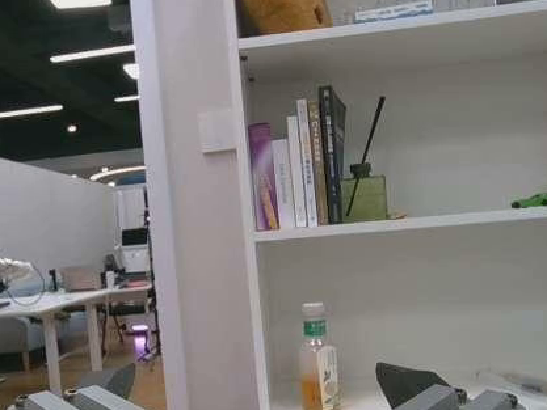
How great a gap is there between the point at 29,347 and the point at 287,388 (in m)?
4.050

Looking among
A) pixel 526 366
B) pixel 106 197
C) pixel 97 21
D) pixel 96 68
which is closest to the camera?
pixel 526 366

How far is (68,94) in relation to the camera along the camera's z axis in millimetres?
6534

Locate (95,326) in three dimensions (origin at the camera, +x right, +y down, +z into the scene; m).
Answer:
(-1.365, 0.930, 3.776)

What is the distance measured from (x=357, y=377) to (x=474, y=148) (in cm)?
55.8

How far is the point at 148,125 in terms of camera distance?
118.6 cm

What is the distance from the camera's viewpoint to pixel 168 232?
3.872 ft

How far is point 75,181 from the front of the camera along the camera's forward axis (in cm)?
667.8

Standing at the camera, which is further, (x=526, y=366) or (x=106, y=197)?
(x=106, y=197)

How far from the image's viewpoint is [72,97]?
6582mm

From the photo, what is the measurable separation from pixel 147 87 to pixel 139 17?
158 millimetres

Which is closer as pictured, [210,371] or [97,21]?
[210,371]

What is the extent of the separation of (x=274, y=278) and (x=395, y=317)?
0.280 meters

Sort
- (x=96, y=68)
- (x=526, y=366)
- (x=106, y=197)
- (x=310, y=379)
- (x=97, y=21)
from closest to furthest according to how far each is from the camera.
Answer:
(x=310, y=379), (x=526, y=366), (x=97, y=21), (x=96, y=68), (x=106, y=197)

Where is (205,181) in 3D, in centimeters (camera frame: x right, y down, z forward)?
(-15.9, -5.4, 119.0)

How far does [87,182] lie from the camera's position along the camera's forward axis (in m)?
6.939

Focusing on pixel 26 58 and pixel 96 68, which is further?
pixel 96 68

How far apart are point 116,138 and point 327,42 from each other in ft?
20.094

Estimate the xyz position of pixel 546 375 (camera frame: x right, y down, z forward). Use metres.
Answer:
(0.562, 0.353, 1.078)

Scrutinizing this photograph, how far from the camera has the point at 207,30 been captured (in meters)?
1.203

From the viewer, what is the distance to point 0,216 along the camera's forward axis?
16.651ft

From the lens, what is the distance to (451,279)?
1142mm

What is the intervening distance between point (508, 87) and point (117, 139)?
6094mm
